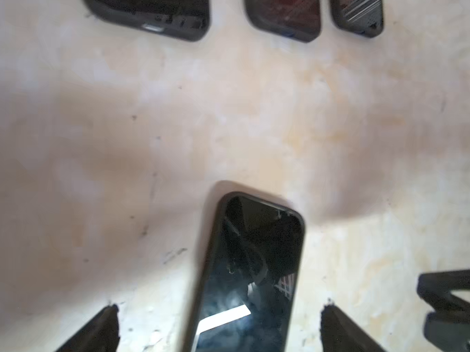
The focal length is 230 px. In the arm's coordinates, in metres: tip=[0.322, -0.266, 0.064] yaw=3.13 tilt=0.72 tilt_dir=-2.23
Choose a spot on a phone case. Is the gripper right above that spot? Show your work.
Phone case: at (204, 271)
Going straight down, the gripper lands at: (174, 283)
Gap right in the picture ≈ 0.018 m
Gap up in the picture ≈ 0.004 m
Picture right, in the arm's axes = (cos(yaw), sin(yaw)) = (cos(3.13), sin(3.13)) = (-1.000, 0.012)
Picture up, in the arm's axes = (-sin(yaw), cos(yaw)) = (-0.012, -1.000)
Move = gap right · picture right + gap up · picture up = 0.018 · (-1.000, 0.012) + 0.004 · (-0.012, -1.000) = (-0.018, -0.004) m
Goal = tip + move = (0.322, -0.266) + (-0.018, -0.004) = (0.304, -0.270) m
Distance to move = √((-0.018)² + (-0.004)²) = 0.018 m
Lined up (within 0.02 m)? 0.018 < 0.02, so yes
